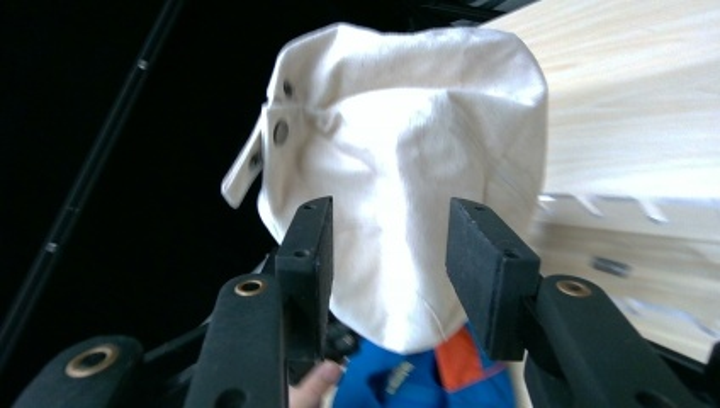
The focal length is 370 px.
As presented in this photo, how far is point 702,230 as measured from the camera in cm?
25.2

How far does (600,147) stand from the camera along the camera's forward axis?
0.333 m

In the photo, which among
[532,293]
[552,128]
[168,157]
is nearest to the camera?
[532,293]

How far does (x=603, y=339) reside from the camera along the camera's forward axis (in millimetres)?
56

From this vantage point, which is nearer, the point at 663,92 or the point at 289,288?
the point at 289,288

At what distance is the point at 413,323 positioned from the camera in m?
0.199

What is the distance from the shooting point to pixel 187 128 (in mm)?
1141

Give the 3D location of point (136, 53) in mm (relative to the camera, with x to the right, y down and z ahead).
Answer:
(-634, -427, 1044)

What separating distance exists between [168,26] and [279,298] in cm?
126.7

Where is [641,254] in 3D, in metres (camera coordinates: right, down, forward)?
(0.212, 0.038, 0.275)

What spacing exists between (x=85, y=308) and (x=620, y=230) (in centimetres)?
124.4

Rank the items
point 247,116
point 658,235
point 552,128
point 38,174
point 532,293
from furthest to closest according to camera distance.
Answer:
point 247,116
point 38,174
point 552,128
point 658,235
point 532,293

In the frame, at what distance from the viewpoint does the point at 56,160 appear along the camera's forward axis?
960 millimetres

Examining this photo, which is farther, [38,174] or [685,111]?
[38,174]

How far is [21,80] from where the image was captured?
917 millimetres

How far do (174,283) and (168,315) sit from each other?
10.2 cm

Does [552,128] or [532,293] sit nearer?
[532,293]

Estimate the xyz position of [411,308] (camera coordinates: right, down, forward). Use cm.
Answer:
(2.8, 5.7, 19.9)

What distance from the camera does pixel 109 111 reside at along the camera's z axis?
1016 mm

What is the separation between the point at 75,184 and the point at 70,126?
0.153 m

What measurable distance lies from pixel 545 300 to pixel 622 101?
35.2 centimetres

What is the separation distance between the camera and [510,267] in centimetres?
7.2

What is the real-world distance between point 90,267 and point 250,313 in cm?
121.4
